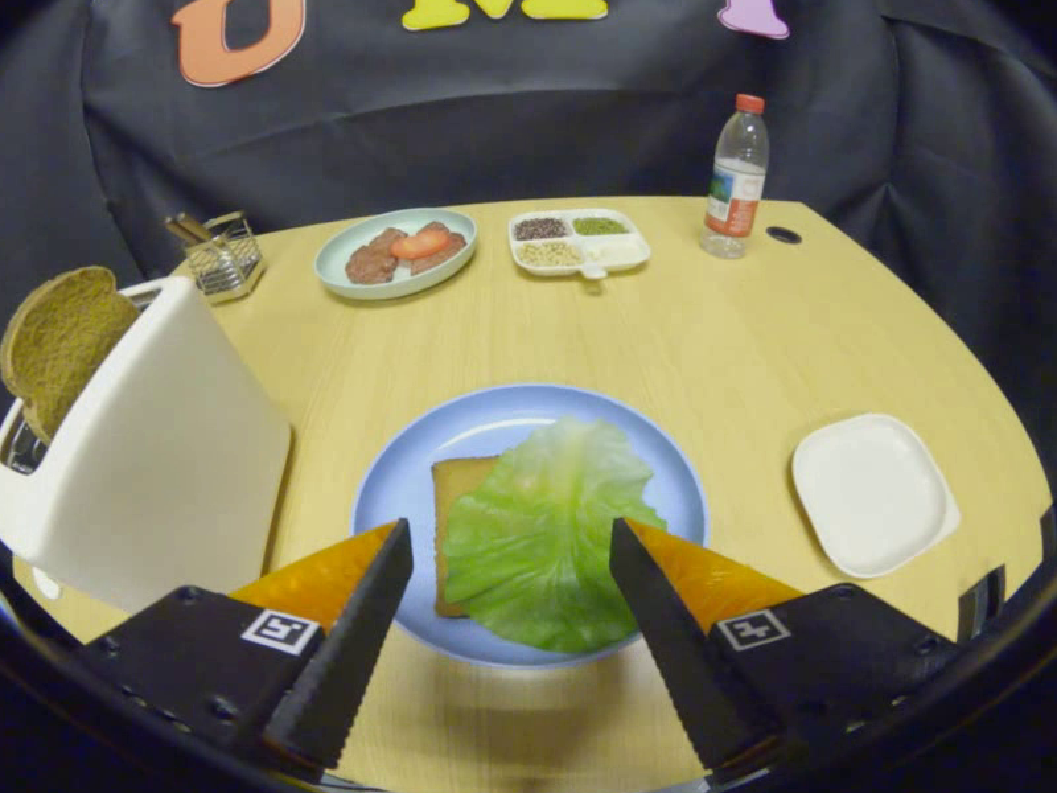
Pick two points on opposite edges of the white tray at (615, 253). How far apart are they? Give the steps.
Actual span: about 16.9 cm
Opposite edges: (509, 243), (648, 243)
Span in the image = 648 - 509 = 139 px
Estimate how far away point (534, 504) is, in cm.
22.1
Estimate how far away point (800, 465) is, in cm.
24.2
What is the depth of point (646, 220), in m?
0.589
